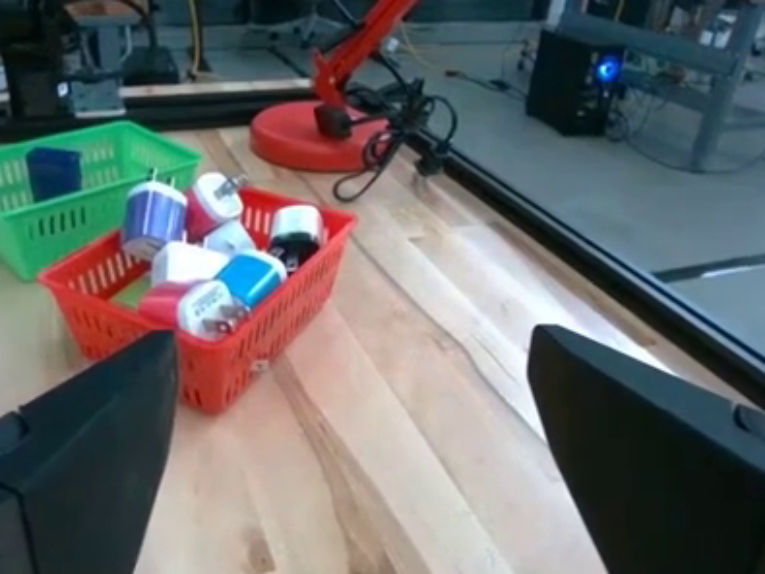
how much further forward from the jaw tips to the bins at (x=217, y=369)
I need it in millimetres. Around 154 mm.
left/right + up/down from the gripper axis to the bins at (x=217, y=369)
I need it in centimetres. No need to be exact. 5 cm left and 9 cm down.
